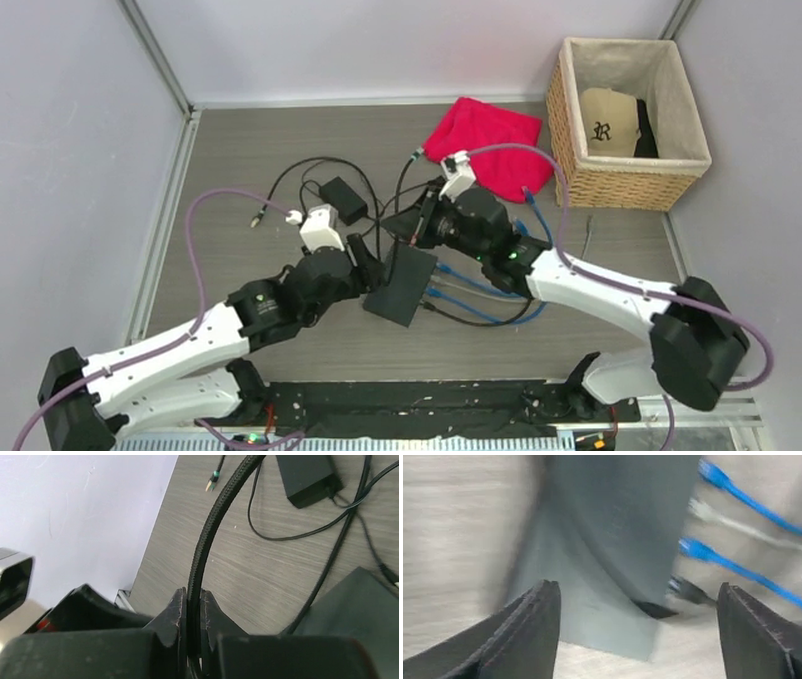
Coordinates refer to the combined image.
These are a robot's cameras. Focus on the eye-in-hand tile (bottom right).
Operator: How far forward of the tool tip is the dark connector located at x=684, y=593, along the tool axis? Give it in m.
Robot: 0.100
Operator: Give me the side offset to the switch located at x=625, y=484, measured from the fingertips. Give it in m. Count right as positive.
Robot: -0.010
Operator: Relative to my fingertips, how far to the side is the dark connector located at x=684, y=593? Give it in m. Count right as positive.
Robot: +0.030
